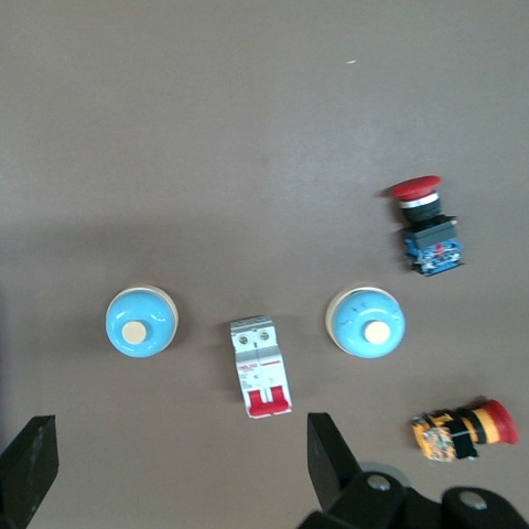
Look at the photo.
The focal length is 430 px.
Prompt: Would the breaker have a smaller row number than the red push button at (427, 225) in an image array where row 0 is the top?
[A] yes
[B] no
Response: B

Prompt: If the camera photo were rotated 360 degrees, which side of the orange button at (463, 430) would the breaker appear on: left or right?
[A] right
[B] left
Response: B

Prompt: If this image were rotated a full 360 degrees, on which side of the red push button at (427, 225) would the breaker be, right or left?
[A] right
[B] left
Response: B

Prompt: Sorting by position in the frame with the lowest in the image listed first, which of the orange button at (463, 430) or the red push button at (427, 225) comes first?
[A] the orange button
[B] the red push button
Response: A

